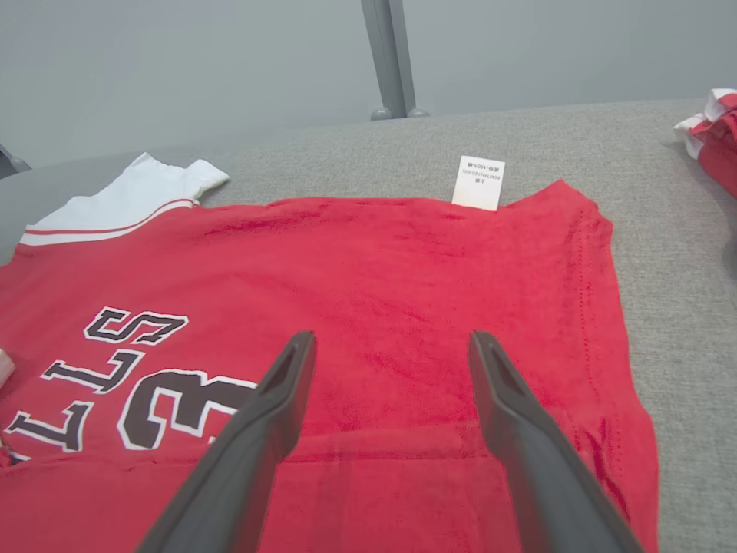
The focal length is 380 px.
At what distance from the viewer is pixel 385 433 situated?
0.462ft

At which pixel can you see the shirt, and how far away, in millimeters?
[384, 269], 207 millimeters

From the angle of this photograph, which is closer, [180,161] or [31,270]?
[31,270]

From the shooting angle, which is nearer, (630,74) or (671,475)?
(671,475)

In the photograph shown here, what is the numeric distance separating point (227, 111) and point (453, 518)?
78.6 cm

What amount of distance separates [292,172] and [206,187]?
6.8 centimetres

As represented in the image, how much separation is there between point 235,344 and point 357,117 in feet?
1.923

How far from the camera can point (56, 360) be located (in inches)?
8.55

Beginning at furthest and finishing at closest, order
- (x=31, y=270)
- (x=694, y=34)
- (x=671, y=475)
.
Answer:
(x=694, y=34) → (x=31, y=270) → (x=671, y=475)

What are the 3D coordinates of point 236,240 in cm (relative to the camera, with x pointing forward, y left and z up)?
(25.1, 8.4, 2.3)

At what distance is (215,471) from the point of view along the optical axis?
6.3 cm

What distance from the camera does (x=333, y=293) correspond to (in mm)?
203

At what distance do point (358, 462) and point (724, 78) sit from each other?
655 mm

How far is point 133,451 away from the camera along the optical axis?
165 mm

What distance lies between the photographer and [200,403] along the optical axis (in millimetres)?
172

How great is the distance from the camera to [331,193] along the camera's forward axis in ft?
0.898

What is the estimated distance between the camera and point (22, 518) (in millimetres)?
153

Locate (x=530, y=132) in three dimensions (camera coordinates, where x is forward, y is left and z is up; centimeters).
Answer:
(28.8, -12.2, 10.8)
